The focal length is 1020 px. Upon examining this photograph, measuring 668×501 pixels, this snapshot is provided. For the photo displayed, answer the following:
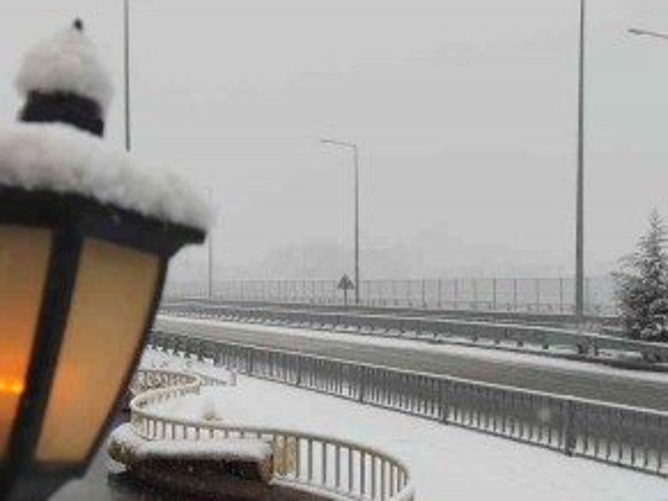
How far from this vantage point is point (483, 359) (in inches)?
1182

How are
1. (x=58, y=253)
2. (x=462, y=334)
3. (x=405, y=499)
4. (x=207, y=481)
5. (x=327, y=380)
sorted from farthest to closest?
1. (x=462, y=334)
2. (x=327, y=380)
3. (x=207, y=481)
4. (x=405, y=499)
5. (x=58, y=253)

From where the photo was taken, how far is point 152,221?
1.54 metres

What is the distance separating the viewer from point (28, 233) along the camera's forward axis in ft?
4.86

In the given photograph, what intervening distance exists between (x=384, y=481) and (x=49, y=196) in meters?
13.6

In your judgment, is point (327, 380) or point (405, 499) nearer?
point (405, 499)

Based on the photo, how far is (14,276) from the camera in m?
1.49

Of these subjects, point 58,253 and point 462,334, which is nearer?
point 58,253

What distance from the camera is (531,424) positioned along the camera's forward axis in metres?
18.6

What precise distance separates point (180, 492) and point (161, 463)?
57 cm

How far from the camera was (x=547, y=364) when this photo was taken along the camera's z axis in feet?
94.8

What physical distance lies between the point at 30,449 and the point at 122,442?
16.5m

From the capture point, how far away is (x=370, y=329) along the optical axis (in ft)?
142

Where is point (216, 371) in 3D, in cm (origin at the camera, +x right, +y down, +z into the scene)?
(-312, 320, 2683)

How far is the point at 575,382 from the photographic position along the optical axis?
25.0m

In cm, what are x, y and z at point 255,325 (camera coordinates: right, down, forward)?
(-374, 356, 4829)

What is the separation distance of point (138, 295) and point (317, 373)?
23371mm

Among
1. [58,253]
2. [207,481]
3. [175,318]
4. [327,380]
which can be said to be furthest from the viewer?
[175,318]

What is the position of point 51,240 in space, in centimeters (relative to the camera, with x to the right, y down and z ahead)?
(-42, -2, 148)

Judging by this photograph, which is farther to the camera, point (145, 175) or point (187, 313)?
point (187, 313)

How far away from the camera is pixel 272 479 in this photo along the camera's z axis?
15835 mm

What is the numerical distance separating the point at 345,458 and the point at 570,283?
37674 mm

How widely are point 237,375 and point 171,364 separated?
7.71 ft
